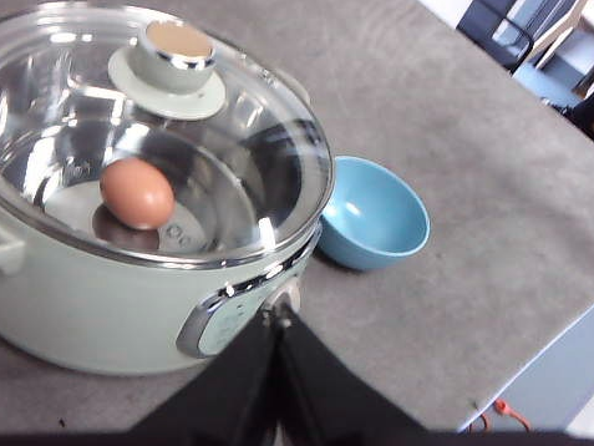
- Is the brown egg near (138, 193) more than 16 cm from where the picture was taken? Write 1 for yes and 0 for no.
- 1
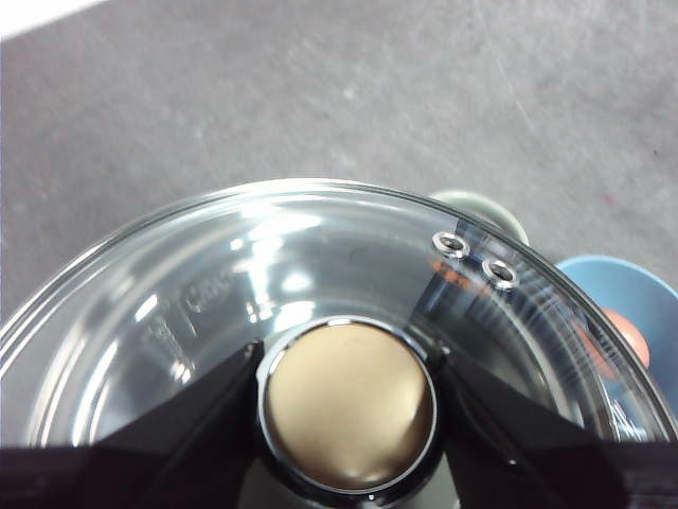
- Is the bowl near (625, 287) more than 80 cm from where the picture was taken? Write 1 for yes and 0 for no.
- 0
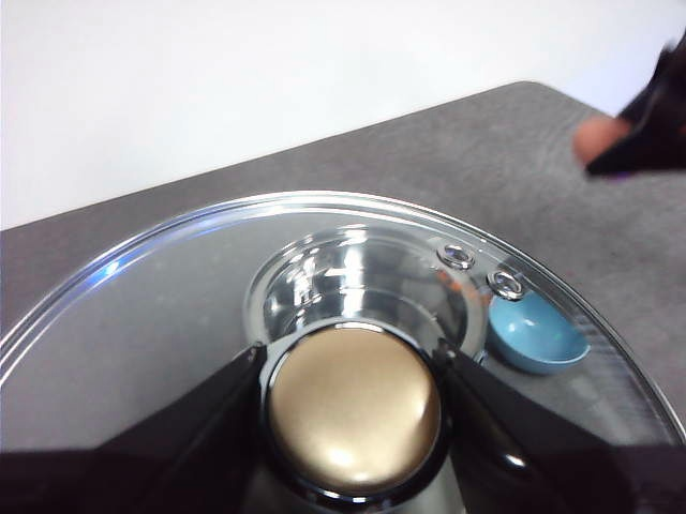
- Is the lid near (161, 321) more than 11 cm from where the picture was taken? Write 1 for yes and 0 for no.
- 1
